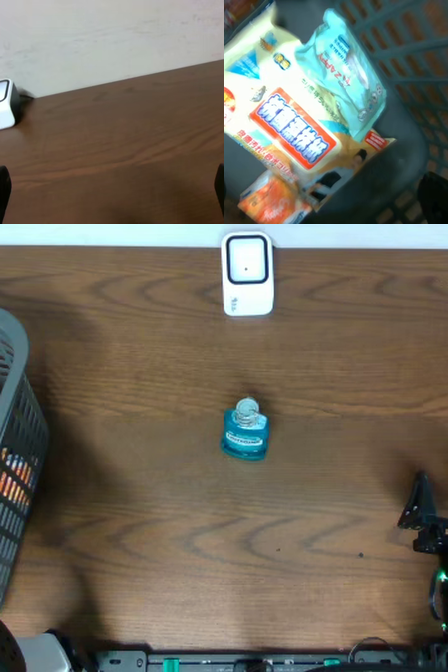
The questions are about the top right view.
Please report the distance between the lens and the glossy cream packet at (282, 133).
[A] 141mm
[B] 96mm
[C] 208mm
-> [C]
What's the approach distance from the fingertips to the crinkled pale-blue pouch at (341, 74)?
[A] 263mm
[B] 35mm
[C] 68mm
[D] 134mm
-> [D]
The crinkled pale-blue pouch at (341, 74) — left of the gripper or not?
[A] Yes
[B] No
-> [B]
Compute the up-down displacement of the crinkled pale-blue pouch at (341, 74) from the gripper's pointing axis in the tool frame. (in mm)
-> up 15mm
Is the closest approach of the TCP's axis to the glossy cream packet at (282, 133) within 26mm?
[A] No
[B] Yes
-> [A]
